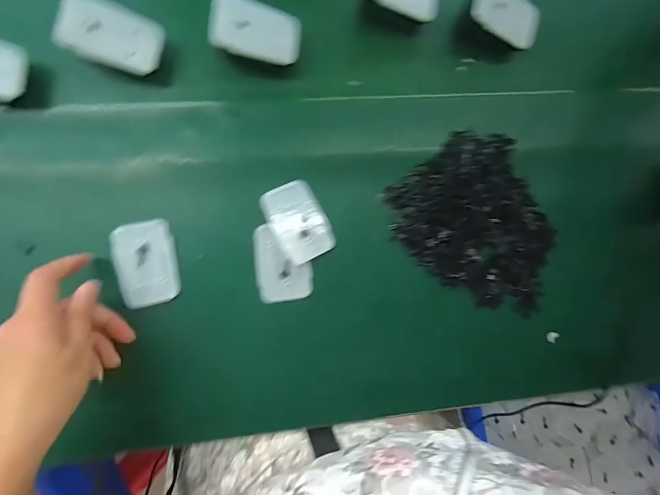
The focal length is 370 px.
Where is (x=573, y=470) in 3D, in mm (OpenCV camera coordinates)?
(403, 368, 597)

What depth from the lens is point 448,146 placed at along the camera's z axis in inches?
13.61

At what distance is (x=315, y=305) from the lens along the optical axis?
1.468ft

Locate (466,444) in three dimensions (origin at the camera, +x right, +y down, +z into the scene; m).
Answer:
(0.088, 0.126, 0.234)

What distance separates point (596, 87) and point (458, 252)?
36.6cm

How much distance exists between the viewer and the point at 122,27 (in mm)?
296

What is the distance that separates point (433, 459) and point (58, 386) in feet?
0.787

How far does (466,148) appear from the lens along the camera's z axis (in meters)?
0.342

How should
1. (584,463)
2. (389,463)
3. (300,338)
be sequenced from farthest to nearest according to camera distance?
(584,463)
(300,338)
(389,463)

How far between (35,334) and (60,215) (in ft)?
0.408

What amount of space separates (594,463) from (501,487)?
0.579m

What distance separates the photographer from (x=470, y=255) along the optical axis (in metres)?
0.341

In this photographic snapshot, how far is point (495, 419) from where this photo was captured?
1.960 feet

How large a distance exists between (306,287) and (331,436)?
5.33 inches

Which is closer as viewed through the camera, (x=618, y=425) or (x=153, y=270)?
(x=153, y=270)

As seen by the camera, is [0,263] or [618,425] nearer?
[0,263]

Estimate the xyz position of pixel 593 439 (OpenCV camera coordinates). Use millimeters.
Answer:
(437, 317, 598)

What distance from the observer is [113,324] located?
0.307 m

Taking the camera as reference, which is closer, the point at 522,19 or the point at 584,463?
the point at 522,19

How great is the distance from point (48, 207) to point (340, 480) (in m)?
0.318

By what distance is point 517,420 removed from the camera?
1.970 feet

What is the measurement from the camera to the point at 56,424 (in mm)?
238

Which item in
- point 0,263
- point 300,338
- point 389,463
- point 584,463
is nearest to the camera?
point 389,463
